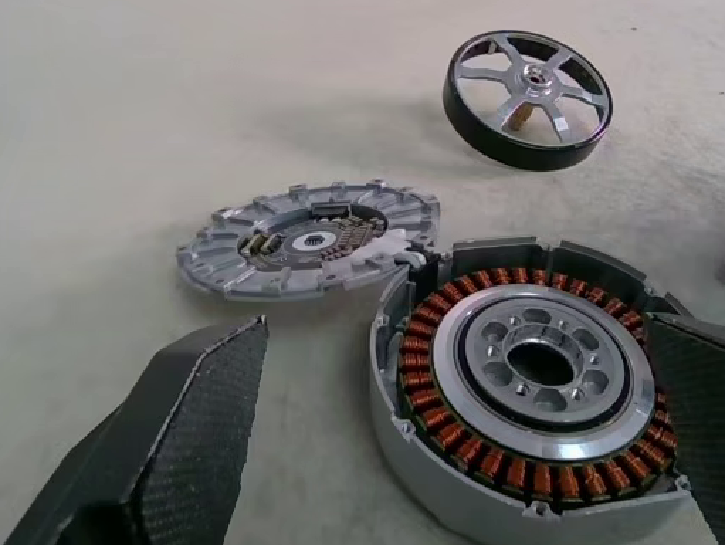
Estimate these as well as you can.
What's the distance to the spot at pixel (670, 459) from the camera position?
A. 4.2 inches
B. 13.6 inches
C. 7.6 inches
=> A
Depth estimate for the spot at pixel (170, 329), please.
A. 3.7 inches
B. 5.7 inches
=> B
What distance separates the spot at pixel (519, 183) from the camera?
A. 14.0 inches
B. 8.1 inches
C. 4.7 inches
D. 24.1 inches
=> B
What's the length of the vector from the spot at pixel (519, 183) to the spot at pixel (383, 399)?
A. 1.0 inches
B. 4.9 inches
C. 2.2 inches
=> B
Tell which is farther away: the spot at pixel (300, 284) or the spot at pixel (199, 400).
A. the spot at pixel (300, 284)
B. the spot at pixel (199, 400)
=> A
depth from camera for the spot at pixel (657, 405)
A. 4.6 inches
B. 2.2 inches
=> A
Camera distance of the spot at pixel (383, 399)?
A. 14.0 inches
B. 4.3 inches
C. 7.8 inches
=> B
